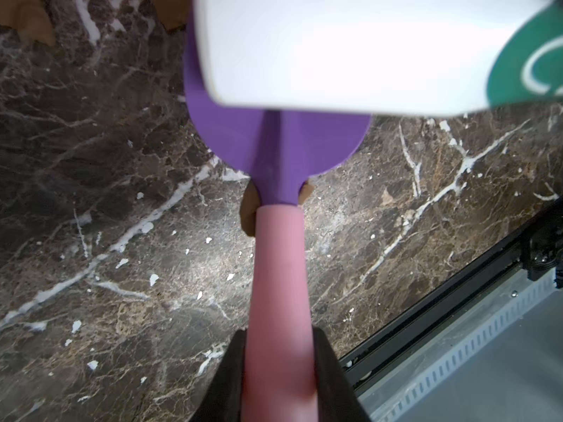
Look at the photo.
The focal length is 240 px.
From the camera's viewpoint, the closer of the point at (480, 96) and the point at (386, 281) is the point at (480, 96).
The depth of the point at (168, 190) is 16 centimetres.
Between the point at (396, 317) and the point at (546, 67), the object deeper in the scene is the point at (396, 317).
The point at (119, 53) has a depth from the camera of 13 centimetres.
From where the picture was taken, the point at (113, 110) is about 14 centimetres away.
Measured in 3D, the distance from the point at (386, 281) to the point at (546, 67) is 21 centimetres.
